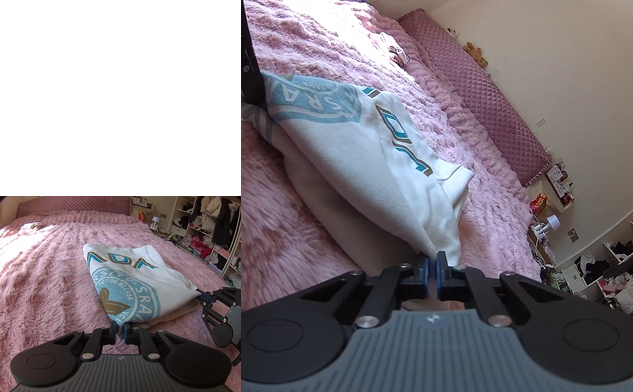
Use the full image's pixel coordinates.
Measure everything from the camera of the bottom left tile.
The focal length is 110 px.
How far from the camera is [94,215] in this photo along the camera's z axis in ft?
3.85

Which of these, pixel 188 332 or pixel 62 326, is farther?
pixel 188 332

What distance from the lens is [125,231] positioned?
0.85 m

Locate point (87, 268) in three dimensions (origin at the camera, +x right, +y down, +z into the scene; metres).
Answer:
(-0.091, -0.076, 0.292)

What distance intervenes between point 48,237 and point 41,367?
744mm

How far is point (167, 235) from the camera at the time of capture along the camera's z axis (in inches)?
52.56

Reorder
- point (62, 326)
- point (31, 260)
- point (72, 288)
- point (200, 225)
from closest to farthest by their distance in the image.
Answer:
1. point (62, 326)
2. point (72, 288)
3. point (31, 260)
4. point (200, 225)

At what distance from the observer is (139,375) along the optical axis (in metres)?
0.05

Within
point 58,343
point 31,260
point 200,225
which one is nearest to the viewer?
point 58,343

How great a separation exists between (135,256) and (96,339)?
328 millimetres

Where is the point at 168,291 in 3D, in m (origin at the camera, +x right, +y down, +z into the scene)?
(0.090, -0.010, 0.202)

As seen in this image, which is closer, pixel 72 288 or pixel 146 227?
pixel 72 288

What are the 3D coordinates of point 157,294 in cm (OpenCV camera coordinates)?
(6.7, -0.5, 19.5)

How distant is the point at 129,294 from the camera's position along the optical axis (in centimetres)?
18.3

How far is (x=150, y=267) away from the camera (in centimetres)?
29.8

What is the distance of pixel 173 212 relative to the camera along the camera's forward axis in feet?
6.13

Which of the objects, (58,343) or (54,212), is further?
(54,212)

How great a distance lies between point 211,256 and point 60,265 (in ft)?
7.19

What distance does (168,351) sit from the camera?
6.5cm

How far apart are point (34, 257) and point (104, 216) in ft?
4.26

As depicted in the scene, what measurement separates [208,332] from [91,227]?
1045 mm

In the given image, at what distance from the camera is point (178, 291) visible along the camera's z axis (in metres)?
0.20

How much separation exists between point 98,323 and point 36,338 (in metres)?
0.11
